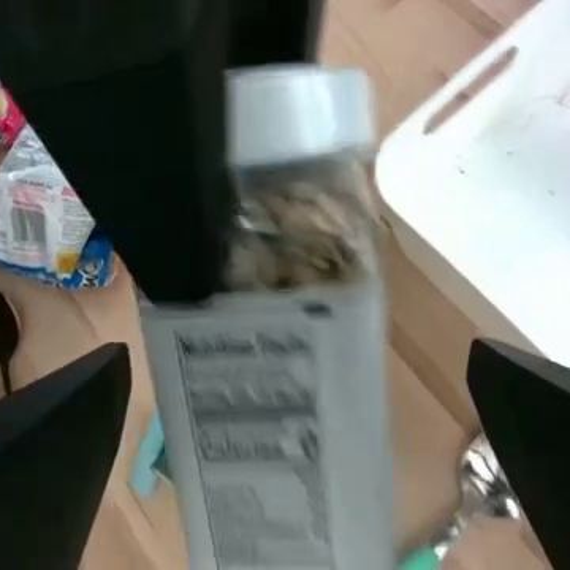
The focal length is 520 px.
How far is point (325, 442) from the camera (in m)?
0.09
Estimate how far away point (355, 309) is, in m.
0.08
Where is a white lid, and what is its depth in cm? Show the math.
Position in the image: (300, 105)
Endpoints: (295, 66), (303, 157)
Size in the image = sqrt((303 - 295)**2 + (157 - 66)**2) = 91 px
True size ~ 1.3 cm
Distance from the camera = focal length * true size / size in the image = 520 * 1.3 / 91 = 7.4 cm
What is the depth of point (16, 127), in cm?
35.3
